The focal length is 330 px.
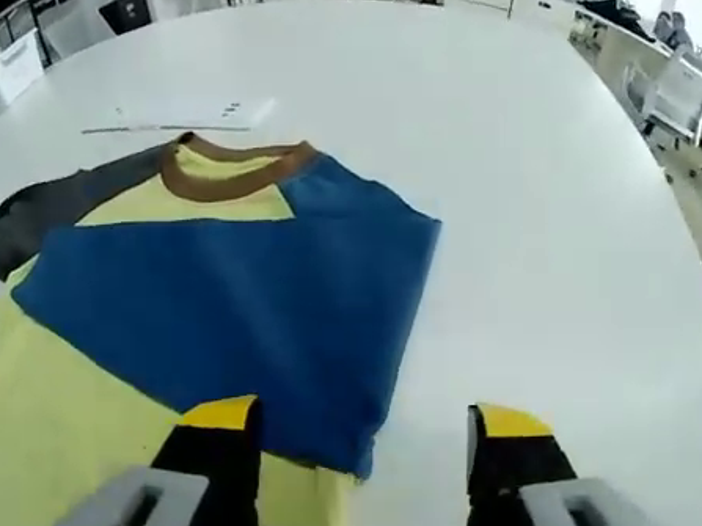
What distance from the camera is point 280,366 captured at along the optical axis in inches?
5.95

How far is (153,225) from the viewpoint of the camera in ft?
0.68

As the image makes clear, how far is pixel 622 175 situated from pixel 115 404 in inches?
17.87

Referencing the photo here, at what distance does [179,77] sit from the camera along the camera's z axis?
37.5 cm

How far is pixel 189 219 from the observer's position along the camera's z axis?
21.0 cm

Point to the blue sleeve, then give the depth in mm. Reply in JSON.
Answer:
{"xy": [237, 300], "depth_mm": 173}

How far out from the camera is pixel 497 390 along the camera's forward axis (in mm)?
147

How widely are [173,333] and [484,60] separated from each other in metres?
0.48

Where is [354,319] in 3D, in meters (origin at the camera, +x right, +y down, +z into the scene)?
(0.002, 0.028, 0.163)

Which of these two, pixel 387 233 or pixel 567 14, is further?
pixel 567 14

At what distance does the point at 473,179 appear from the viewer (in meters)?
0.23

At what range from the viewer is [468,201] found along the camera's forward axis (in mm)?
219

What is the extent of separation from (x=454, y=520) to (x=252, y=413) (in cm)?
10.7

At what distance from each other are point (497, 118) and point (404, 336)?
24.9 cm

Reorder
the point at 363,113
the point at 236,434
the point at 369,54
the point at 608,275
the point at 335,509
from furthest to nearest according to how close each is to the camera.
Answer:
the point at 369,54 > the point at 363,113 > the point at 608,275 > the point at 335,509 > the point at 236,434

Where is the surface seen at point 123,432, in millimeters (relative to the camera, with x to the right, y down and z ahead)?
(-125, 94, 132)

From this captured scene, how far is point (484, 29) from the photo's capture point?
1.579 ft

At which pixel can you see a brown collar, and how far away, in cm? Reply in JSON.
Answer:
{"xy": [230, 170], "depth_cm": 23.5}

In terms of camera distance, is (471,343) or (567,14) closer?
(471,343)
